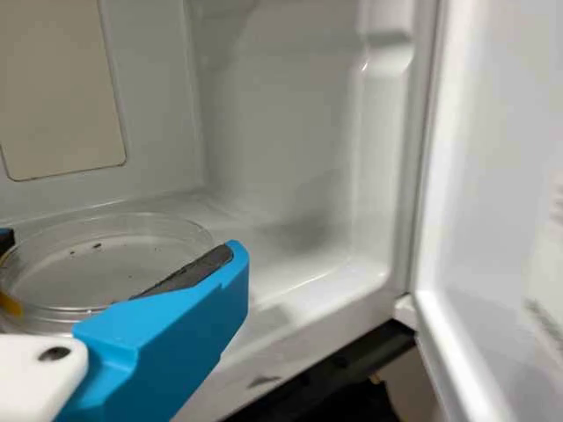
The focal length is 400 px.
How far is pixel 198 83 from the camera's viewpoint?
1.301 feet

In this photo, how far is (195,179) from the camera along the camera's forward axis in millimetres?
431

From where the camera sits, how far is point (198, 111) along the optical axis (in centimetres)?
40.7
